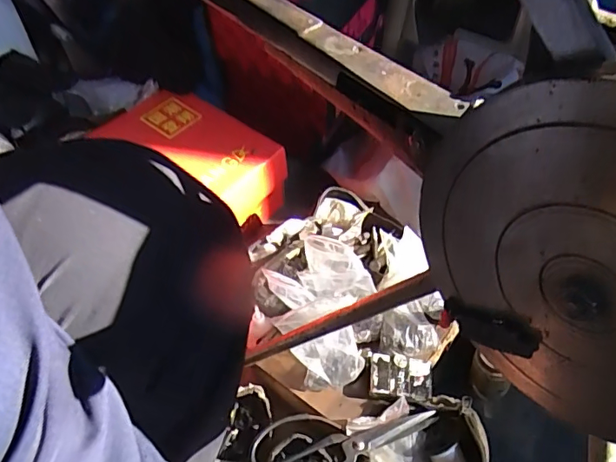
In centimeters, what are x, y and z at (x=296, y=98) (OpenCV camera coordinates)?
(-1.2, -20.4, 85.1)

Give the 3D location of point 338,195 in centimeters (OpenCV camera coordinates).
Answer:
(4.6, -4.5, 72.3)

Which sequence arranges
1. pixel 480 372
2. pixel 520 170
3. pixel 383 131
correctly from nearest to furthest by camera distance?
pixel 520 170 < pixel 383 131 < pixel 480 372

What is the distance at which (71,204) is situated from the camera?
0.851ft

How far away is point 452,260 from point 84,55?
28.41 inches

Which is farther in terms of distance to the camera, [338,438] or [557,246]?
[338,438]

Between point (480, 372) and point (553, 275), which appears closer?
point (553, 275)

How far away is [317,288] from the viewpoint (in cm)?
58.7

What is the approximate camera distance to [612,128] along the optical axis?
16.6 centimetres

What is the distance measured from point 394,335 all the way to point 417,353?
0.110 feet

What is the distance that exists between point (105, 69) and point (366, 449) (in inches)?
24.98

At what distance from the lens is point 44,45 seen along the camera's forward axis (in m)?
0.826

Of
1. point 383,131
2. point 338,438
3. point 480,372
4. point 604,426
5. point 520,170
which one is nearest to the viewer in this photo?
point 520,170

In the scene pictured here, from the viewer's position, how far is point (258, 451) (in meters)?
0.522

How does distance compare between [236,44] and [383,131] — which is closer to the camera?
[383,131]

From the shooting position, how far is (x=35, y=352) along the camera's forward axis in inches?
8.40

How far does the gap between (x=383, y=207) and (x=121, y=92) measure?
0.411 m

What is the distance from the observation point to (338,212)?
700 millimetres

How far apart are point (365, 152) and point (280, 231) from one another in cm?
30.6

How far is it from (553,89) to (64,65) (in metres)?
0.800

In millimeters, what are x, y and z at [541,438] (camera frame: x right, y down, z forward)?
(291, 257, 585)

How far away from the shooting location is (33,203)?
26.0cm

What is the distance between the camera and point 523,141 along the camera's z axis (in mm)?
193
